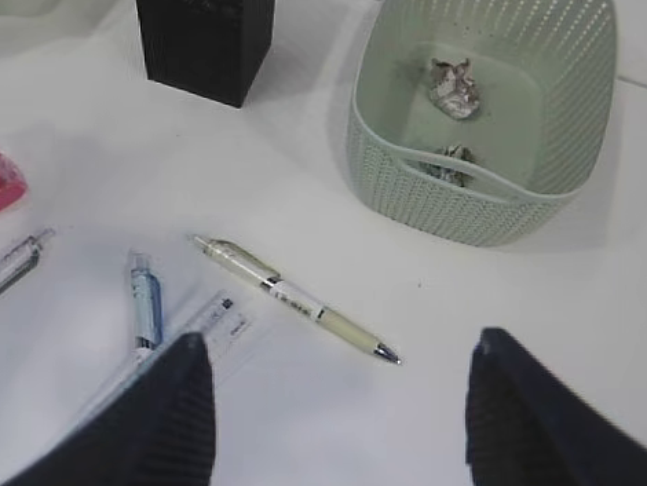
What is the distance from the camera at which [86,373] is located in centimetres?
38.5

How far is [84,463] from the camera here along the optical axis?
0.08 metres

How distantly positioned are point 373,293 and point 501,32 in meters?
0.24

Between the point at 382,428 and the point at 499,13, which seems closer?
the point at 382,428

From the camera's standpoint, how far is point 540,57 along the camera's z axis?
51.7 cm

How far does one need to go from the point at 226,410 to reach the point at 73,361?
90 millimetres

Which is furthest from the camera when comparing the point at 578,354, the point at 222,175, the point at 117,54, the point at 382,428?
the point at 117,54

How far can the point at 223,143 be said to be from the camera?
0.47m

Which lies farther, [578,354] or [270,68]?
[270,68]

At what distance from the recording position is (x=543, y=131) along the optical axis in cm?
49.8

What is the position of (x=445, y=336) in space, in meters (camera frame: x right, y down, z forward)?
(0.075, 0.058, 0.419)

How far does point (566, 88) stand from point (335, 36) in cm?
18.3

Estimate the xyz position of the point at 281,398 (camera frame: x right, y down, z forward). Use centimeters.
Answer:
(-2.4, 8.8, 39.0)

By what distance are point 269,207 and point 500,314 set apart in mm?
166

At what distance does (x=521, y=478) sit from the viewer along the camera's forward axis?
9.3 centimetres

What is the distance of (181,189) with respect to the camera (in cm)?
44.9

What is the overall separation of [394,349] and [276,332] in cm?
7.2

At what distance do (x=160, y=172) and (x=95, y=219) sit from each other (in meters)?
0.05

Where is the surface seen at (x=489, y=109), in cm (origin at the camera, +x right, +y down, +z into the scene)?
(12.7, -10.2, 51.1)

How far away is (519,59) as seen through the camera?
1.732 feet

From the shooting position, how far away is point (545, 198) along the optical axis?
0.36 m

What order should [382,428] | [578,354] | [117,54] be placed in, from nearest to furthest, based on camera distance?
1. [382,428]
2. [578,354]
3. [117,54]
